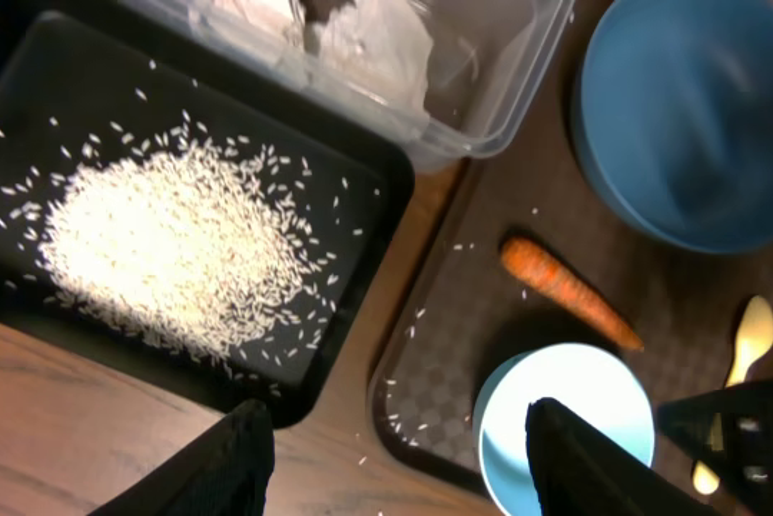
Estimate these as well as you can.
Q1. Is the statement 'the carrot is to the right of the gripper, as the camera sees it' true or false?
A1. true

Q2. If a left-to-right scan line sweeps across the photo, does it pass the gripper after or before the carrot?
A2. before

